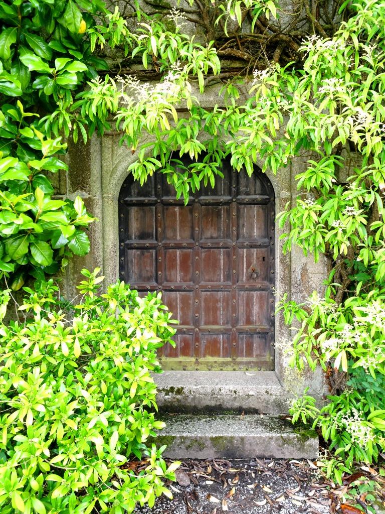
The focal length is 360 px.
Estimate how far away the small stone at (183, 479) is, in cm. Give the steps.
Endpoints: (181, 470), (181, 486)
Physical size ≈ 10.1 cm
Size in pixels = 486 − 470 = 16 px
Depth = focal length × physical size ÷ size in pixels = 360 × 10.1 ÷ 16 = 227.2 cm
